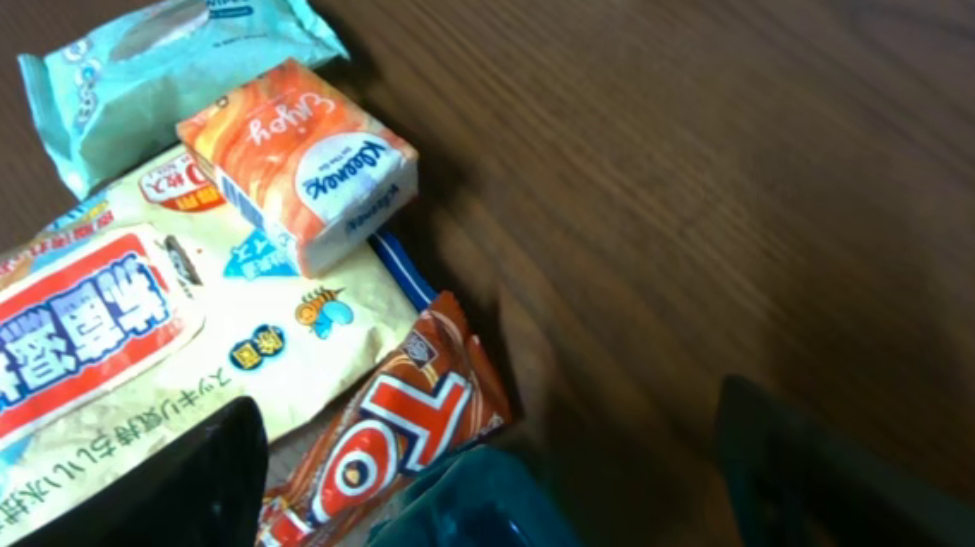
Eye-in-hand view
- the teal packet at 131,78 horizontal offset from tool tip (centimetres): 13.3 to the left
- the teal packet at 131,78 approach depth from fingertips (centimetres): 14.5
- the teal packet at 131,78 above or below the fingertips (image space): above
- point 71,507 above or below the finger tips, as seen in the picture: below
